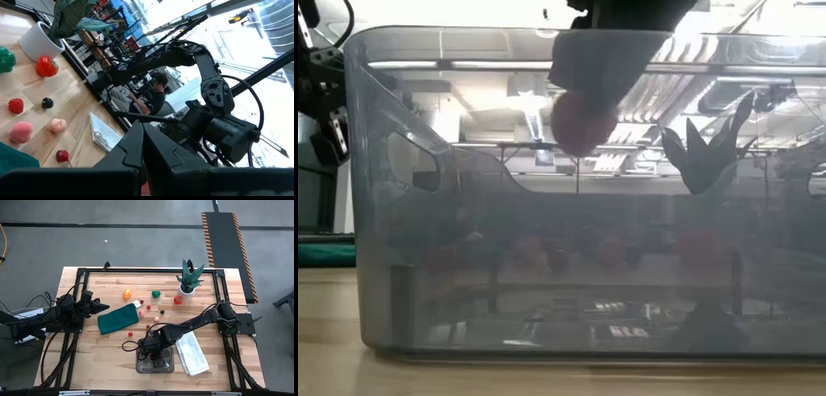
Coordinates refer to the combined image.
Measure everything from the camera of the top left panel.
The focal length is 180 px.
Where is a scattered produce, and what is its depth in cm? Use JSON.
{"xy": [21, 132], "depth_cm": 27.1}
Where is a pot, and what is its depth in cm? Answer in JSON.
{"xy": [39, 38], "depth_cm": 45.9}
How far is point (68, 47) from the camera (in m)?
0.802
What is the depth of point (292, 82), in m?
2.186
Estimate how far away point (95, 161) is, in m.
0.446
